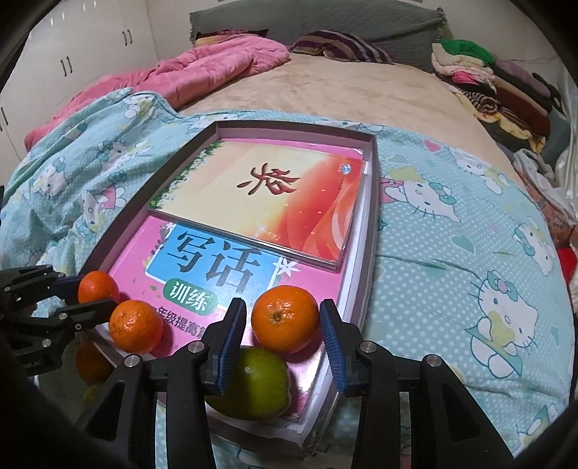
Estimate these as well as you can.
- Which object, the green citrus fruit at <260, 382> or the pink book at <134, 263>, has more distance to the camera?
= pink book
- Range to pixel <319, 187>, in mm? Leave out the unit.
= 202
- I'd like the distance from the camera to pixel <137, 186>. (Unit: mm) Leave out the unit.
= 243
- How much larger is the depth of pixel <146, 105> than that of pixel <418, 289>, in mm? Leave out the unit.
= 197
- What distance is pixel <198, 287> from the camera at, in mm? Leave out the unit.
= 160
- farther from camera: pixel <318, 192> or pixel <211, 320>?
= pixel <318, 192>
